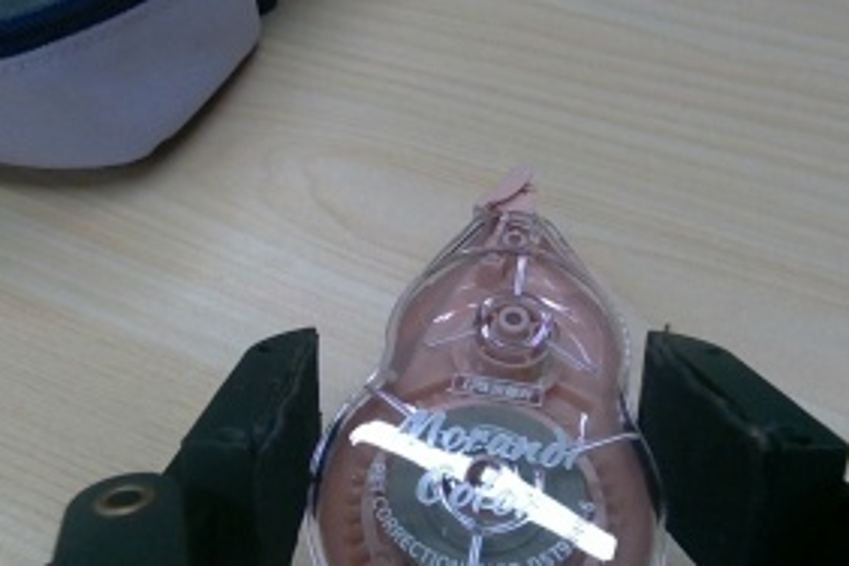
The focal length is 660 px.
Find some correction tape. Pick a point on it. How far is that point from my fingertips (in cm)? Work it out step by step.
Where the fingertips would meet: pixel (475, 371), depth ≈ 11.2 cm
Correction tape: pixel (489, 516), depth ≈ 8.1 cm
Forward = object depth − fingertip depth = 8.1 − 11.2 = -3.1 cm
Right of the fingertips ≈ -0.1 cm
Down from the fingertips ≈ 1.6 cm
Total distance = √(forward² + right² + down²) = √((-3.1)² + (-0.1)² + 1.6²) = 3.5 cm
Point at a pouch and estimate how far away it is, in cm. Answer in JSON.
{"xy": [28, 70], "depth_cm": 14.8}
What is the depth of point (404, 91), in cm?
20.6
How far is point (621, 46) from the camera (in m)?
0.218
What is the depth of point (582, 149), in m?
0.192
